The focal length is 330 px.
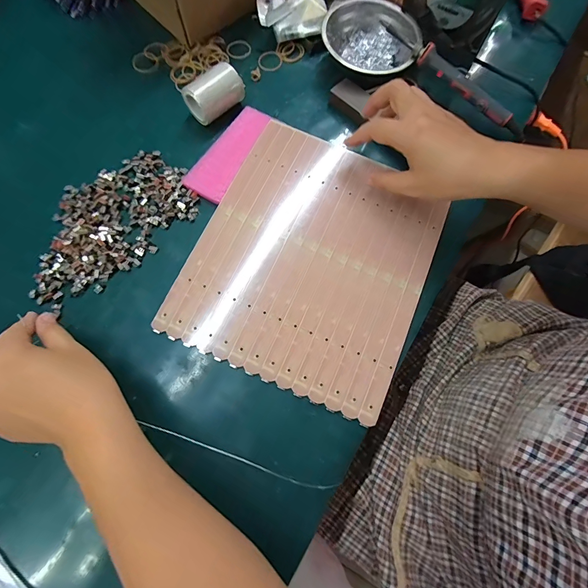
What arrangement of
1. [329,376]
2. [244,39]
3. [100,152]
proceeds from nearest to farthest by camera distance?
1. [329,376]
2. [100,152]
3. [244,39]

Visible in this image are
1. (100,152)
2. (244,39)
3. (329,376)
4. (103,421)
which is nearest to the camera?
(103,421)

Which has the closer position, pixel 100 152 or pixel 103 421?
pixel 103 421

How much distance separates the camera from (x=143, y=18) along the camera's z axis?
490 mm

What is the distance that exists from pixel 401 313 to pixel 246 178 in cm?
23.2

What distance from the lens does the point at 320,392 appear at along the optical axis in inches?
12.39

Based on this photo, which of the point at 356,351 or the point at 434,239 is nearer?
the point at 356,351

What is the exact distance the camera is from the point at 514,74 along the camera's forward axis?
0.43 meters

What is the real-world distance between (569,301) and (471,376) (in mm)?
328

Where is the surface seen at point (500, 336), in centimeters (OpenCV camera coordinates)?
(26.7, 5.6, 41.2)

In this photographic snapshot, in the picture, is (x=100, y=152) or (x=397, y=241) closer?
(x=397, y=241)

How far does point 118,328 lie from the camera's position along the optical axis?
1.111 ft

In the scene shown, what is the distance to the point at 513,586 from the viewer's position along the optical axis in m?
0.21

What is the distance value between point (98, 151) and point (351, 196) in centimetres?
32.1

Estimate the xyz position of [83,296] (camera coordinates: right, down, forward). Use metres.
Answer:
(-0.217, 0.003, 0.349)

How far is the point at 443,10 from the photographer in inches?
16.42

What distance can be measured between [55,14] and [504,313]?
759mm

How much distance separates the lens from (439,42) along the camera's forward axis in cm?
44.2

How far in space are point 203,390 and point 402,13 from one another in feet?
1.76

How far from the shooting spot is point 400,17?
0.43m

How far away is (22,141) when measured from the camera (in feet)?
1.37

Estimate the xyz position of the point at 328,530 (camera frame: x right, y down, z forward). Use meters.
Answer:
(0.043, 0.290, 0.399)

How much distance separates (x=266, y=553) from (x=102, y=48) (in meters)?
0.64
